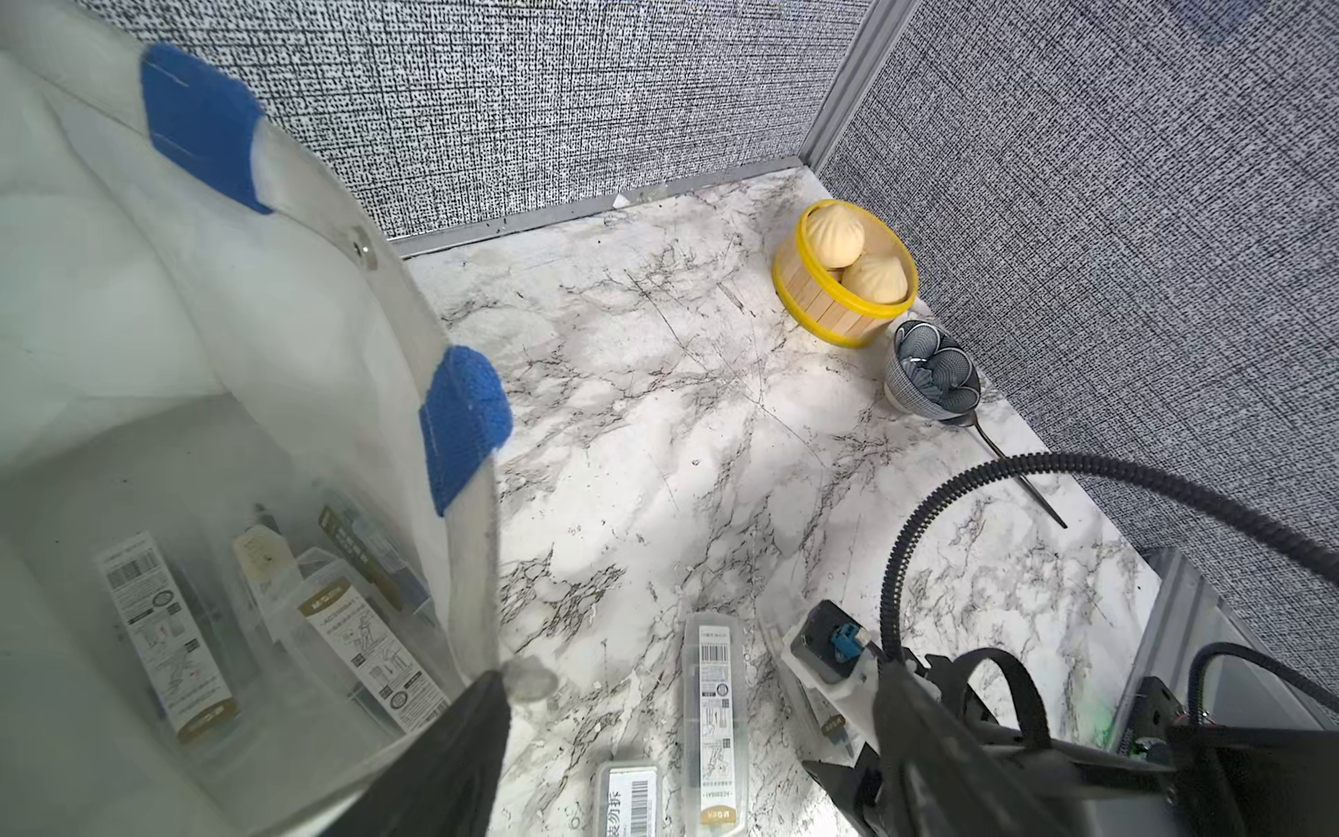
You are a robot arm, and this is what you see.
[request] Edge to edge, how wide is the yellow steamer basket?
A) 21.5 centimetres
B) 6.1 centimetres
C) 14.1 centimetres
D) 9.3 centimetres
[reply] C) 14.1 centimetres
[request] Range to the yellow steamer basket?
A) 52.4 centimetres
B) 107.8 centimetres
[reply] A) 52.4 centimetres
